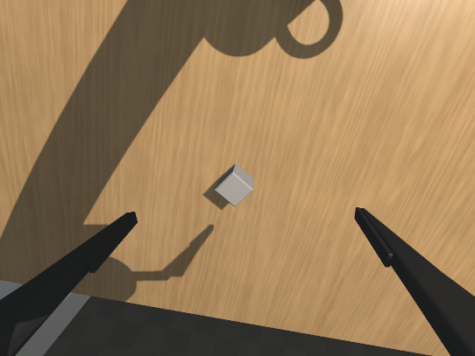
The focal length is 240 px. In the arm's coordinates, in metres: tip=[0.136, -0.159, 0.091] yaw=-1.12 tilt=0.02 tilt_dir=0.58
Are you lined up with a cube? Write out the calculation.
Cube: pixel (235, 185)
Spot straight below the gripper: (255, 142)
Gap right in the image ~ -0.021 m
Gap up in the image ~ -0.036 m
Image right, in the arm's axes = (cos(yaw), sin(yaw)) = (cos(-1.12), sin(-1.12)) = (0.436, -0.900)
Image up, in the arm's axes = (-sin(yaw), cos(yaw)) = (0.900, 0.436)
Move = gap right * image right + gap up * image up = -0.021 * (0.436, -0.900) + (-0.036) * (0.900, 0.436) = (-0.042, 0.003) m
New position = tip + move = (0.136, -0.159) + (-0.042, 0.003) = (0.094, -0.156) m
Distance to move = sqrt((-0.042)**2 + 0.003**2) = 0.042 m
Lined up (within 0.02 m)? 0.042 >= 0.02, so no
